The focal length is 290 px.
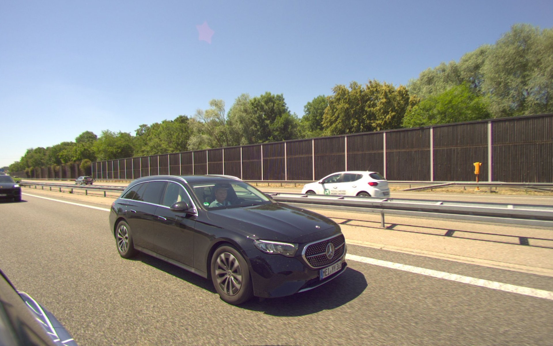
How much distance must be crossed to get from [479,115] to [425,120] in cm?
393

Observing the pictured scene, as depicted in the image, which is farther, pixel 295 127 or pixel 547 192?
pixel 295 127

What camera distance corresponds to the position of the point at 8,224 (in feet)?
29.6

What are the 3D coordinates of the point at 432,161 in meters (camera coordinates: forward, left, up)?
(24.56, -13.71, 0.84)

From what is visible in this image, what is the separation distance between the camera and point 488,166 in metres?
22.0

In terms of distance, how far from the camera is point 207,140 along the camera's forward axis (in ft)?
214

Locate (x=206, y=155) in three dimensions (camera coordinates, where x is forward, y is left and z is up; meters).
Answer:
(45.59, 10.40, 2.53)

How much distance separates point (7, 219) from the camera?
9920 mm

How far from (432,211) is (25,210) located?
52.7ft

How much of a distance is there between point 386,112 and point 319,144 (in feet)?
24.4

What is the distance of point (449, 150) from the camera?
23.7 metres

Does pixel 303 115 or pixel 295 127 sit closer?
pixel 295 127

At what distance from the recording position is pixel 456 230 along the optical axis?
6656 mm

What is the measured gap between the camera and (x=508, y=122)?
2125 cm

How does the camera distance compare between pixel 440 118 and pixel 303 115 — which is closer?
pixel 440 118

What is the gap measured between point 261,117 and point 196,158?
14.3 m

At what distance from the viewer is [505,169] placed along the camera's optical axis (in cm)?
2140

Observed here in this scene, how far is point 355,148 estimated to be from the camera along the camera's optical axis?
95.3 feet

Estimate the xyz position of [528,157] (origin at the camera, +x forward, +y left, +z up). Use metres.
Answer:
(20.55, -18.32, 1.02)

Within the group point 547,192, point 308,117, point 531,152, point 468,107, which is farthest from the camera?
point 308,117

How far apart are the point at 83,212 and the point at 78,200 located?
24.9 ft

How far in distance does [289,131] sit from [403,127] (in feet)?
92.4

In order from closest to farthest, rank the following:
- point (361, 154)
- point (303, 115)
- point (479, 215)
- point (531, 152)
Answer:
point (479, 215)
point (531, 152)
point (361, 154)
point (303, 115)
